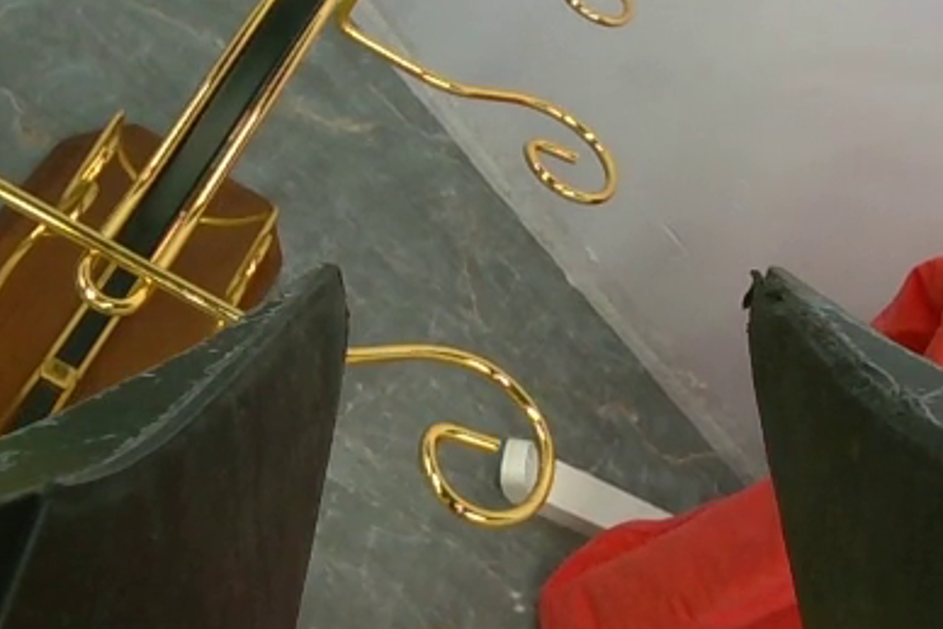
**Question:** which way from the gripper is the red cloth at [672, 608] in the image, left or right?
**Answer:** Right

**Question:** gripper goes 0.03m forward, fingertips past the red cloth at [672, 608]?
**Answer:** No

